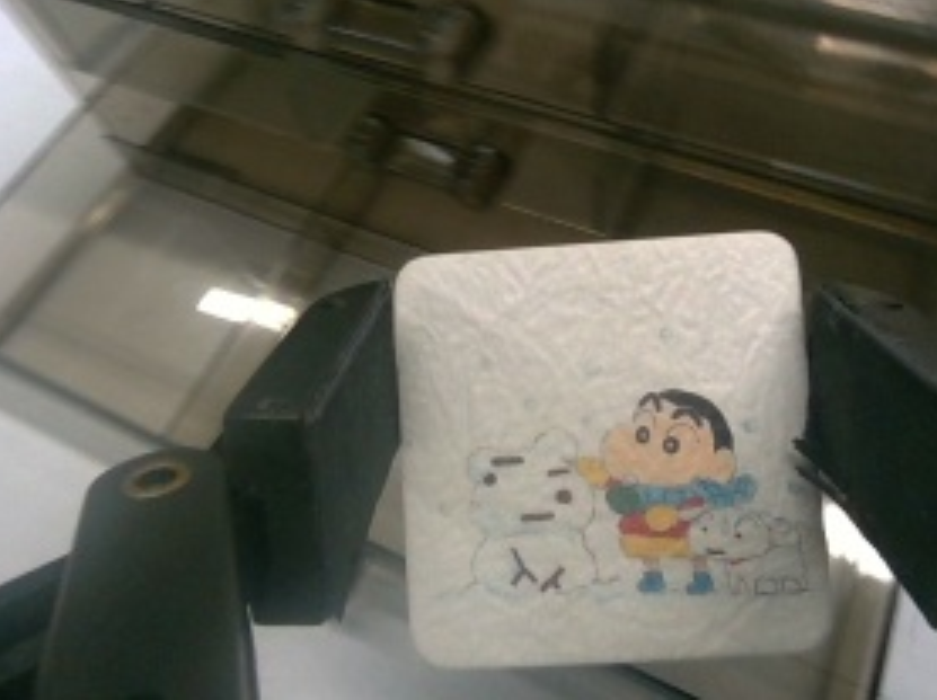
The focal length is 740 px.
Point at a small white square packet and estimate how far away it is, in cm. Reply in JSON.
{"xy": [613, 508], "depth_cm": 8.5}
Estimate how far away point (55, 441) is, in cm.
18.3
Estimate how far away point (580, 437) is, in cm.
8.6
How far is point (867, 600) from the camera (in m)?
0.155
